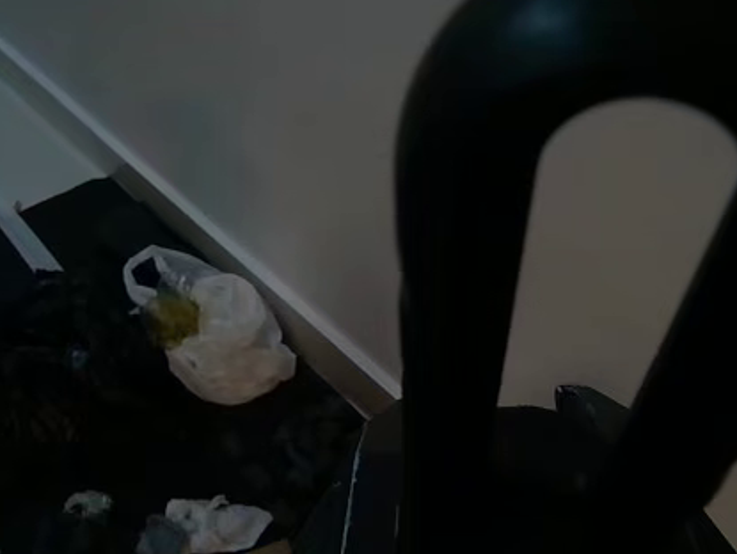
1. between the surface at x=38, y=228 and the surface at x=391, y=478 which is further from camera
surface at x=38, y=228
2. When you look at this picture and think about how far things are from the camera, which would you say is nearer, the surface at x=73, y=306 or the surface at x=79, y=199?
surface at x=73, y=306
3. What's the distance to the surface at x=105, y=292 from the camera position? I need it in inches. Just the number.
31.0
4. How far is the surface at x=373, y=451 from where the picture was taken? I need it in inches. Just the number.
3.3
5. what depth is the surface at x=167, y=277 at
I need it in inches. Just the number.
32.2
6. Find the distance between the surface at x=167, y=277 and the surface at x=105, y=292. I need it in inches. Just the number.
2.6
